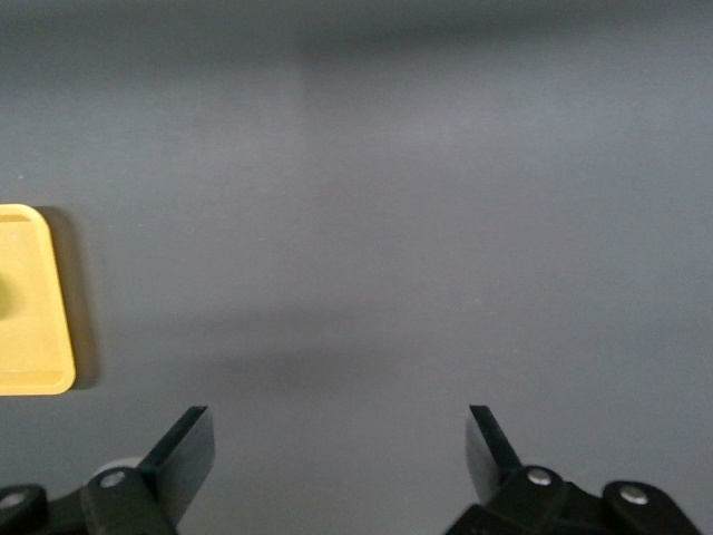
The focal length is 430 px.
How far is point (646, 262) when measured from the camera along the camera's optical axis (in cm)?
53.3

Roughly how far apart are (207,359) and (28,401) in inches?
11.29

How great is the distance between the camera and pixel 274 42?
51.3 centimetres

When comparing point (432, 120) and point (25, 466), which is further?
point (25, 466)

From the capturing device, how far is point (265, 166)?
541 mm

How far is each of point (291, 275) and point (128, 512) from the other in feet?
1.573

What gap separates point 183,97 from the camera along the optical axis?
1.744 ft

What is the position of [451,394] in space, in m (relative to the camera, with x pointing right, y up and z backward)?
(0.125, -0.169, -0.582)

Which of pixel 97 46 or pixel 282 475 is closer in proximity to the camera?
pixel 97 46

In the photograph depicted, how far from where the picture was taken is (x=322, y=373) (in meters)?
0.588

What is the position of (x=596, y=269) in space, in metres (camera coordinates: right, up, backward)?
(0.298, 0.000, -0.538)

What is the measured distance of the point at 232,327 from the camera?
584 mm

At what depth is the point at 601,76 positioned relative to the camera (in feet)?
1.629

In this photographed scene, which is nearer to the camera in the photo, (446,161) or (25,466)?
(446,161)

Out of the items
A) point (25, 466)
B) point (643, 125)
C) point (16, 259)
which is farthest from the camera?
point (25, 466)

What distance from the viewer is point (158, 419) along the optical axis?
0.619 m

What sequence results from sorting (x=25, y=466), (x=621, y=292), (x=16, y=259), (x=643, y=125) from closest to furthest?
1. (x=643, y=125)
2. (x=621, y=292)
3. (x=16, y=259)
4. (x=25, y=466)

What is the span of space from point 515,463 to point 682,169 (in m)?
0.551

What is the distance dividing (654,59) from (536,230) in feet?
0.754

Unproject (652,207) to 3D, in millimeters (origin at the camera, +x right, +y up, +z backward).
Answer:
(357, 75, -520)

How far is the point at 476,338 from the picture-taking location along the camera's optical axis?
56.5 cm

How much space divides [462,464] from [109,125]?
65.2cm

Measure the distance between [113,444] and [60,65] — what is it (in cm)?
52.3
